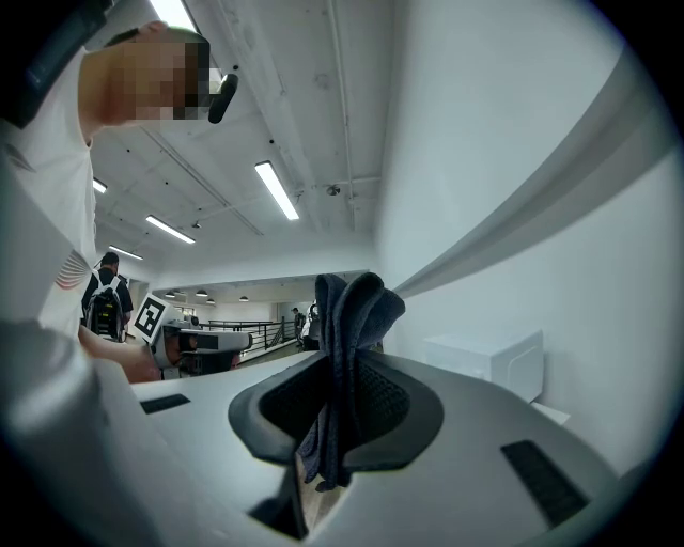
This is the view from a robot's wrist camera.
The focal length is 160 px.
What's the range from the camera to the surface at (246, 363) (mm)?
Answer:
Roughly 3477 millimeters
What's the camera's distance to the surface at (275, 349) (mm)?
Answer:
Roughly 5254 millimeters
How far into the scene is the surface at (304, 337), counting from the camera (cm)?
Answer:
Roughly 206.0 centimeters
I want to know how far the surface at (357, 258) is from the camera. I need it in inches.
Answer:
Roughly 144.4 inches
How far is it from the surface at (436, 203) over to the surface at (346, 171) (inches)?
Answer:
Roughly 76.1 inches
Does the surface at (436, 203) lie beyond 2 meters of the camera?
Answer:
No
